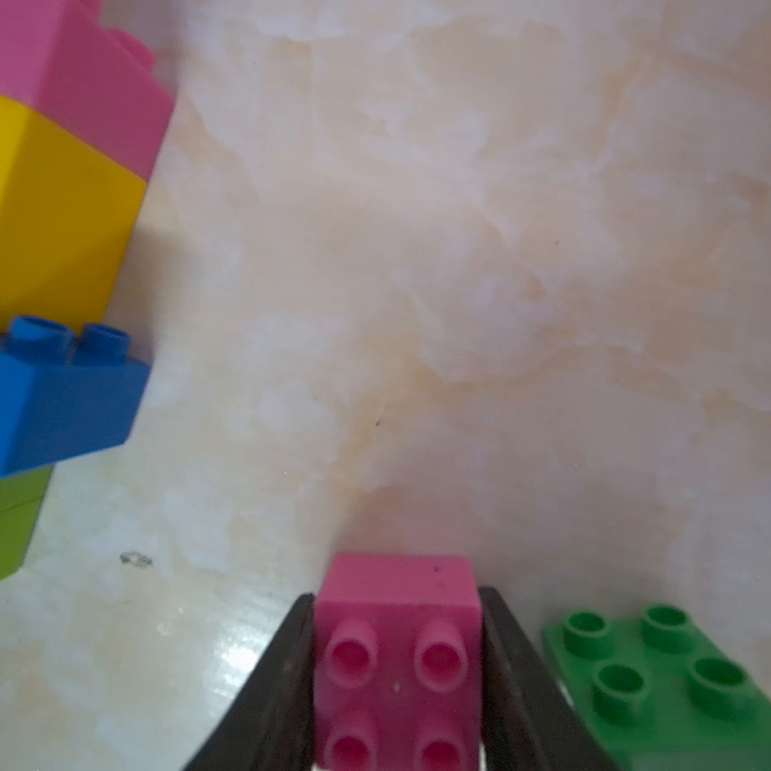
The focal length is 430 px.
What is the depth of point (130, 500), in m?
0.107
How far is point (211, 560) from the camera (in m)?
0.106
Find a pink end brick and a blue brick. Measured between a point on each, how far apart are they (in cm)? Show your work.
Pink end brick: pixel (398, 608), depth ≈ 8.0 cm
Blue brick: pixel (21, 399), depth ≈ 7.7 cm
Offset in the image plane ≈ 7.6 cm
Depth offset = 8.0 - 7.7 = 0.3 cm
Distance = √(offset in the image plane² + depth offset²) = √(7.6² + 0.3²) = 7.6 cm
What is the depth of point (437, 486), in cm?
10.1
